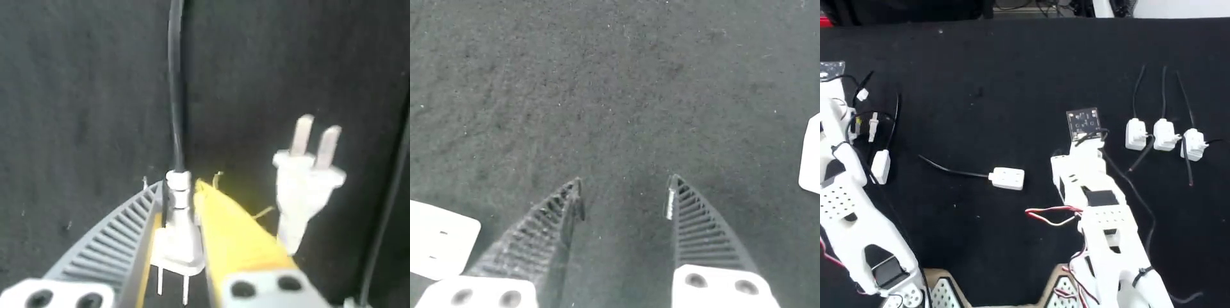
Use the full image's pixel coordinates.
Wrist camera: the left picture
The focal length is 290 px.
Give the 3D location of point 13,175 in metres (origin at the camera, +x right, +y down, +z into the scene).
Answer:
(-0.085, 0.012, 0.135)

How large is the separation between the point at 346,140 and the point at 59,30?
0.122 m

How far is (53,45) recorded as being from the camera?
0.120m

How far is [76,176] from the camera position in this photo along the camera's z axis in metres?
0.132

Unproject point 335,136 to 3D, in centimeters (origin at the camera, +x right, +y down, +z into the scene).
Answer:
(5.3, -0.5, 11.3)

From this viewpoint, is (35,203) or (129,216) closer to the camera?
(129,216)

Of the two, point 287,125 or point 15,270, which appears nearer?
point 287,125

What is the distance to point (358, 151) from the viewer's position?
0.114m

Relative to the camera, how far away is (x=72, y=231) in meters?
0.138

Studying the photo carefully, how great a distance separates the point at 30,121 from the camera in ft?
0.421

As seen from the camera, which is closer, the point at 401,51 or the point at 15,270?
the point at 401,51

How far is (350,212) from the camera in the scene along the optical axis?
0.120m

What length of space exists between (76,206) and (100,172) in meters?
0.021

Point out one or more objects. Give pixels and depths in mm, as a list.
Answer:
- white two-prong plug (180, 231): 122 mm

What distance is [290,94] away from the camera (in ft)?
0.368

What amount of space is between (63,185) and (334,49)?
126 millimetres

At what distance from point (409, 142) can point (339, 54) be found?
43mm

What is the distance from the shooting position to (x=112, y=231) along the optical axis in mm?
97
